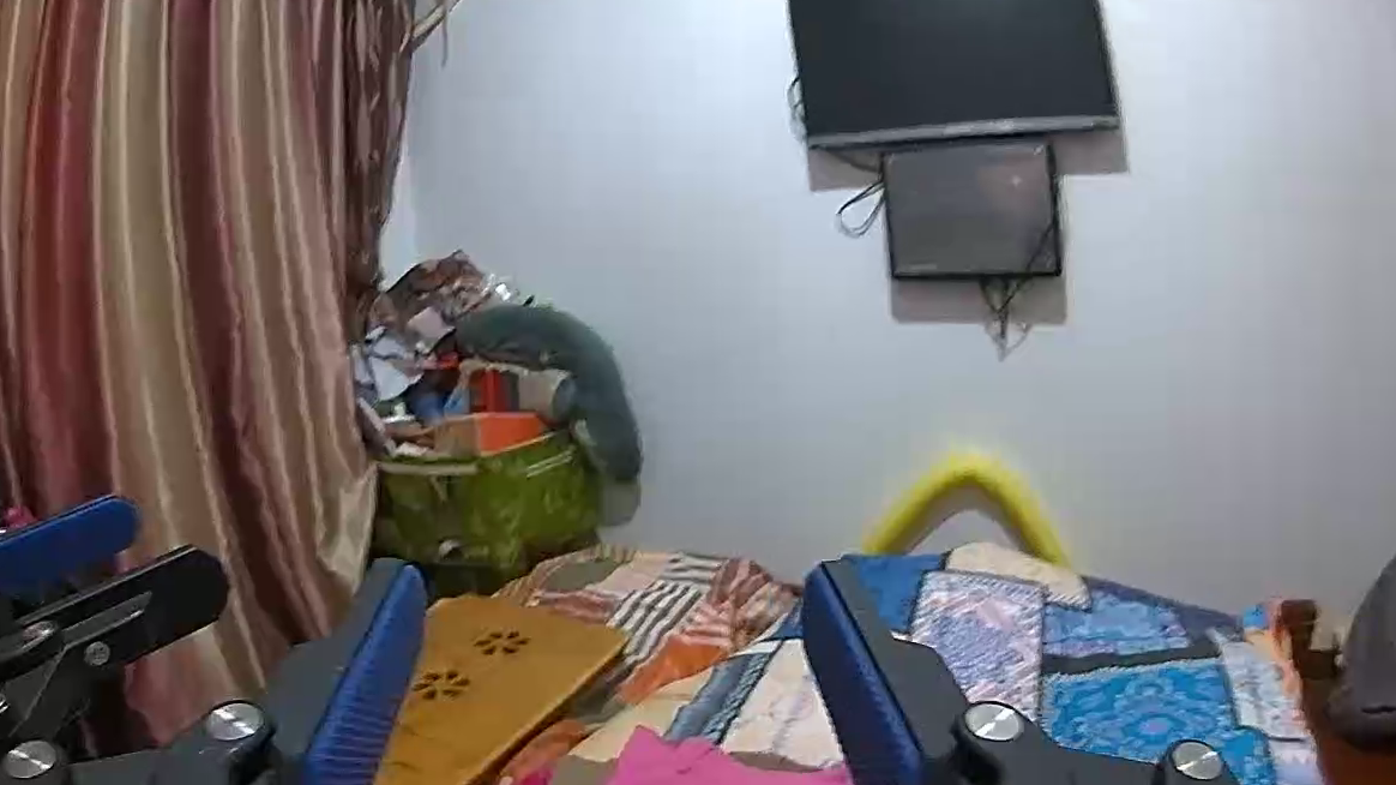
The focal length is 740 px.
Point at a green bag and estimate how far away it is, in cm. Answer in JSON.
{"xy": [486, 517], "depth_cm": 178.9}
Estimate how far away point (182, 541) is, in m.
1.536
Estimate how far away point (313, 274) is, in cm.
193.0
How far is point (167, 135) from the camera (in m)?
1.583
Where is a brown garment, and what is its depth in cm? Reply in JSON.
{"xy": [579, 783], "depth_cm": 64.9}
